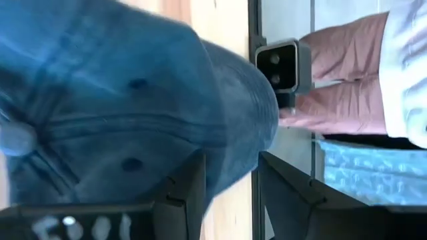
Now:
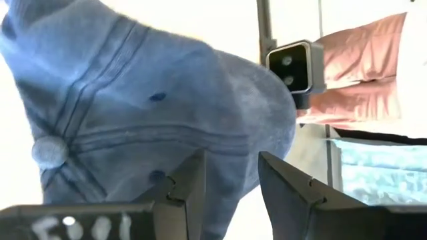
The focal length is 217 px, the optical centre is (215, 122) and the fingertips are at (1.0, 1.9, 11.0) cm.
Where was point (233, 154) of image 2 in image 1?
[211, 146]
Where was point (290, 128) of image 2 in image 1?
[272, 125]
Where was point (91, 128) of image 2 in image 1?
[64, 114]
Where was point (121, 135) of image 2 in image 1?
[97, 122]
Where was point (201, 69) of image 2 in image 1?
[184, 55]
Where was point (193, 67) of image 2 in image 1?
[175, 53]
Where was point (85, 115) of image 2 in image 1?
[58, 101]
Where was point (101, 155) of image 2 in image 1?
[75, 144]
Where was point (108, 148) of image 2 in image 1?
[83, 136]
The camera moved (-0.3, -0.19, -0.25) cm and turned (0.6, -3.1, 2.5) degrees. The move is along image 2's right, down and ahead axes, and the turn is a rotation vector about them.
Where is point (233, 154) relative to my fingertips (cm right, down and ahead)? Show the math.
In image 1: (211, 146)
Lens distortion: small
With the camera's turn undone = (211, 146) rotated by (-0.6, 3.1, -2.5) degrees = (224, 148)
Parallax in x = 224 - 233 = -9 px, too small to triangulate
Depth by eye: about 12.7 cm
Right of the camera = (x - centre x) * depth / focal length = (233 - 215) * 12.7 / 217 = 1.1 cm
Down from the camera = (y - centre y) * depth / focal length = (154 - 122) * 12.7 / 217 = 1.9 cm
Offset = (right, down, depth) - fingertips = (1.1, 1.9, 12.7) - (1.0, 1.9, 11.0) = (0.1, 0.0, 1.7) cm
If I closed now, would that point be between the fingertips? no
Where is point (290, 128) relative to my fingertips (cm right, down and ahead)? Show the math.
In image 1: (272, 125)
Lens distortion: small
With the camera's turn undone = (272, 125) rotated by (-0.6, 3.1, -2.5) degrees = (285, 125)
Parallax in x = 285 - 290 = -5 px, too small to triangulate
Depth by eye: about 17.7 cm
Right of the camera = (x - centre x) * depth / focal length = (290 - 215) * 17.7 / 217 = 6.1 cm
Down from the camera = (y - centre y) * depth / focal length = (128 - 122) * 17.7 / 217 = 0.5 cm
Offset = (right, down, depth) - fingertips = (6.1, 0.5, 17.7) - (1.0, 1.9, 11.0) = (5.1, -1.4, 6.7) cm
If I closed now, would that point be between the fingertips? no
